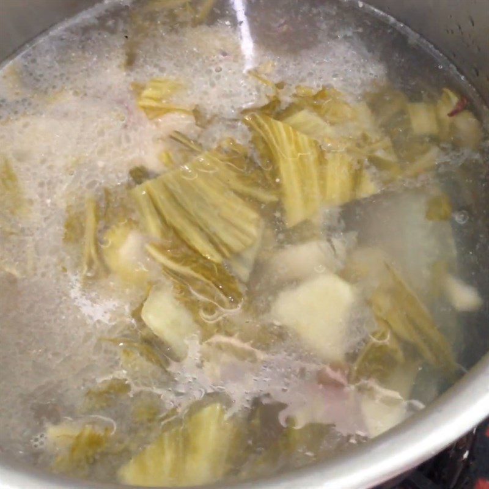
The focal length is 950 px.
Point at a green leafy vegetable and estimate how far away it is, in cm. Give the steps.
Location: (200, 208)
Opposite edges: (143, 183), (258, 236)
Size in the image = sqrt((258 - 143)^2 + (236 - 183)^2) = 127 px
Actual size: about 5.6 cm
Depth = focal length * actual size / size in the image = 950 * 5.6 / 127 = 41.9 cm
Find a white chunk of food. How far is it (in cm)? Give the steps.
Location: (318, 314)
Opposite edges: (301, 283), (343, 359)
Size in the image = sqrt((343 - 301)^2 + (359 - 283)^2) = 87 px
Actual size: about 3.6 cm
Depth = focal length * actual size / size in the image = 950 * 3.6 / 87 = 39.3 cm
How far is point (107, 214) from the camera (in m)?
0.424
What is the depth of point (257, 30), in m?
0.483
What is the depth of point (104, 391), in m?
0.389
